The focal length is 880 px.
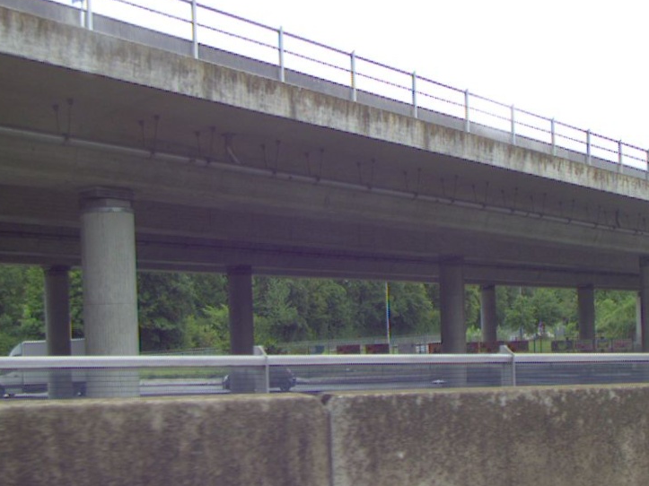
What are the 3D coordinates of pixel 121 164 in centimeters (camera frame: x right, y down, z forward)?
(-445, -163, 1941)

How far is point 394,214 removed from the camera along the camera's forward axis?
26996 millimetres

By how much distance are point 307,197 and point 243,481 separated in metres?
20.3

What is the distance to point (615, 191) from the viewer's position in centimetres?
3039

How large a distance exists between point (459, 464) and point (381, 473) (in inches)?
19.8

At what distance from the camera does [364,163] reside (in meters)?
24.3

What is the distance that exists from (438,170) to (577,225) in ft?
38.8

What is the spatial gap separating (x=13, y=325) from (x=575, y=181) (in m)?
61.9

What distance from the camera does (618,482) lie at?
523 centimetres

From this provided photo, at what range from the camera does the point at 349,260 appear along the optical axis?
48.5 metres

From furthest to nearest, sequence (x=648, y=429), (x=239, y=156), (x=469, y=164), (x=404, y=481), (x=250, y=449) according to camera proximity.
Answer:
(x=469, y=164)
(x=239, y=156)
(x=648, y=429)
(x=404, y=481)
(x=250, y=449)

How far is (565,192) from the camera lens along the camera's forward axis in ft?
102

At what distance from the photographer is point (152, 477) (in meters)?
3.67

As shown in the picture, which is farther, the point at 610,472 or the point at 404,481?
the point at 610,472

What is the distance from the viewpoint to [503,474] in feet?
15.7

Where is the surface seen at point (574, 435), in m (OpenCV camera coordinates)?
(1.44, 1.07, 5.07)

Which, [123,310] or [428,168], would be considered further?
[428,168]

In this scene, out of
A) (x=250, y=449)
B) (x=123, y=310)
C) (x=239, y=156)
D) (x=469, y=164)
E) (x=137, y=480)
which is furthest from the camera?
(x=469, y=164)

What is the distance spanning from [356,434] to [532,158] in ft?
74.3

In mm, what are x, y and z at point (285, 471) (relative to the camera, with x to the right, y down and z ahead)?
(-181, 1015, 4010)

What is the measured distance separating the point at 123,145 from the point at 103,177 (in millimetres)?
1798

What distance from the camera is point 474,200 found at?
27.3 metres

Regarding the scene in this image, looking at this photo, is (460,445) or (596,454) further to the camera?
(596,454)
